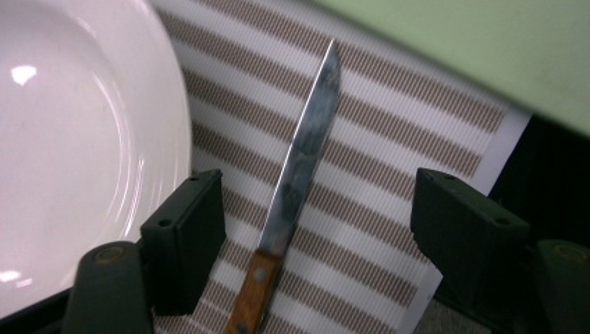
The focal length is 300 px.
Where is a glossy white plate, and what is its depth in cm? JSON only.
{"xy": [75, 139], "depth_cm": 16.9}
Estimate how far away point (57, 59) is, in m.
0.165
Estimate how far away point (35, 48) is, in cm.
16.5
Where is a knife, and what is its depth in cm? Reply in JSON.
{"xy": [299, 157], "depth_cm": 15.5}
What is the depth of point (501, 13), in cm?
14.5
